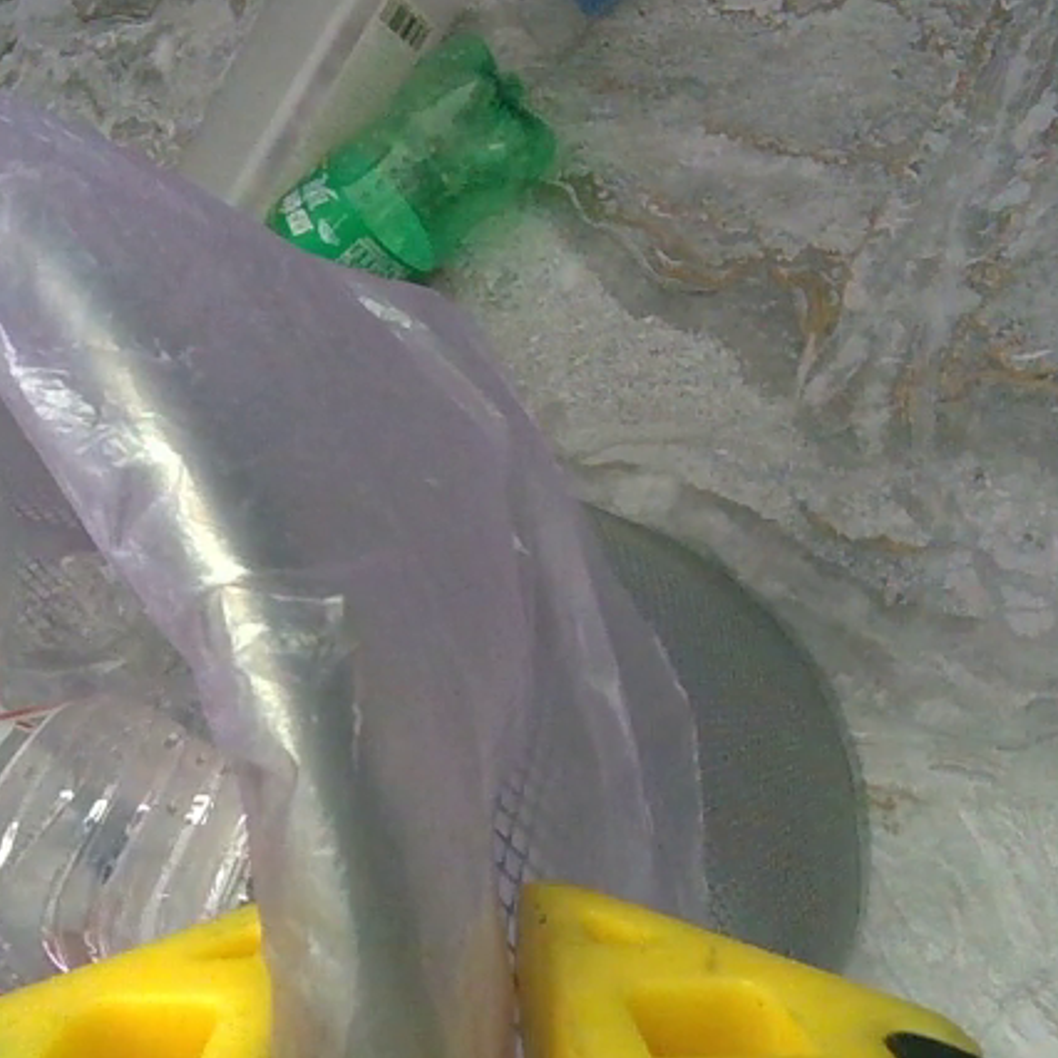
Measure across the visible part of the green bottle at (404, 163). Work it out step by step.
Actual size ≈ 5.5 cm
Edges: (369, 127), (470, 230)
Size in the image = √((470 - 369)² + (230 - 127)²) = 144 px
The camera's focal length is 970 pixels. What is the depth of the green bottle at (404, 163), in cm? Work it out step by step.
Distance from the camera = focal length · actual size / size in the image = 970 · 5.5 / 144 = 37.0 cm
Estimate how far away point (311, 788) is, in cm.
7.0
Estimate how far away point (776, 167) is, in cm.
33.2
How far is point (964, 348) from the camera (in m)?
0.295
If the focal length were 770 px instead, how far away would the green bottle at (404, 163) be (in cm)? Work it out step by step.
Distance from the camera = focal length · actual size / size in the image = 770 · 5.5 / 144 = 29.4 cm
